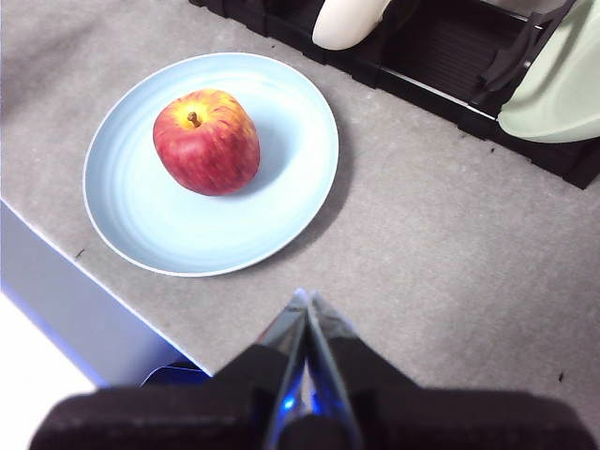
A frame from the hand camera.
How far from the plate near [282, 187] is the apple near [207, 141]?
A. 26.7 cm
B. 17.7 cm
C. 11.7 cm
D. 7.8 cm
D.
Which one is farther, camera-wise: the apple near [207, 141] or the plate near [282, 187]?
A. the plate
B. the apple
A.
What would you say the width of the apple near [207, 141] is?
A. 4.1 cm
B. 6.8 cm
B.
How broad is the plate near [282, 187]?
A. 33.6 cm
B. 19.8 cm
B.
